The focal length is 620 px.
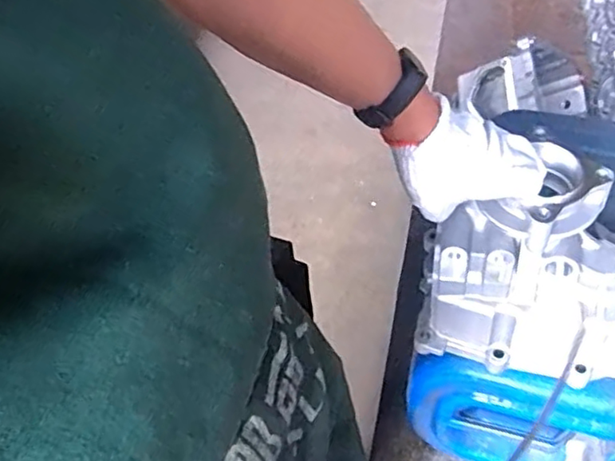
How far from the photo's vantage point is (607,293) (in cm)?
53.7

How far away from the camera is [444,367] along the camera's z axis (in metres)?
0.626

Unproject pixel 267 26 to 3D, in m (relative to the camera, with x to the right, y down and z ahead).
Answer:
(-0.023, -0.127, 0.388)

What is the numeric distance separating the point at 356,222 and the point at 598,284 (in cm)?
107.0

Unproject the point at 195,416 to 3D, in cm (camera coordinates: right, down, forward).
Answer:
(-3.6, 6.1, 20.5)

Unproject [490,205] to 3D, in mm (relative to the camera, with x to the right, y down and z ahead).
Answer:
(159, -22, 519)

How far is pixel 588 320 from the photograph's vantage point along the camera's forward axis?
53.6cm

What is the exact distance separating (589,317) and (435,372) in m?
0.171

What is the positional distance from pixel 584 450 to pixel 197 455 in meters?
0.605

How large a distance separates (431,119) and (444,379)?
29.8cm

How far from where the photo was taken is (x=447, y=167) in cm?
46.8

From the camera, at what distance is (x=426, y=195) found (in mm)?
481

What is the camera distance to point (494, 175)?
1.577 feet

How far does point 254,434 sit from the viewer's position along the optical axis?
29.3 centimetres

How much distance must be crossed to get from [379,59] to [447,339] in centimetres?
31.1

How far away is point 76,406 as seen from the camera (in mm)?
172

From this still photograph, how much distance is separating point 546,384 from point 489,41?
1.027 meters

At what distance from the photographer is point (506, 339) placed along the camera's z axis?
57.9 centimetres
